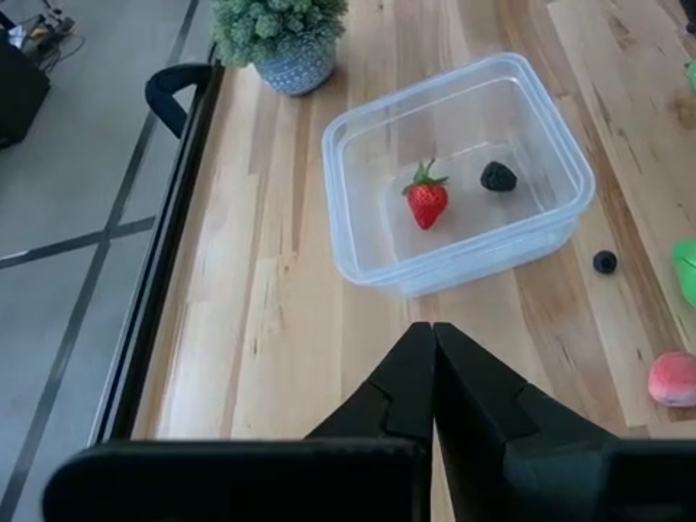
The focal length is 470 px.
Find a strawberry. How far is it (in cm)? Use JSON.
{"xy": [424, 199], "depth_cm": 35.8}
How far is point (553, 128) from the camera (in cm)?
30.5
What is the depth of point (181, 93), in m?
0.622
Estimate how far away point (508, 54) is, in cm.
35.1
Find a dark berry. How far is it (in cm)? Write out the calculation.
Position in the image: (499, 176)
Endpoints: (483, 170), (515, 187)
Size in the image = sqrt((515 - 483)^2 + (187 - 170)^2) = 36 px
True size: about 2.8 cm
Distance from the camera = focal length * true size / size in the image = 470 * 2.8 / 36 = 36.6 cm
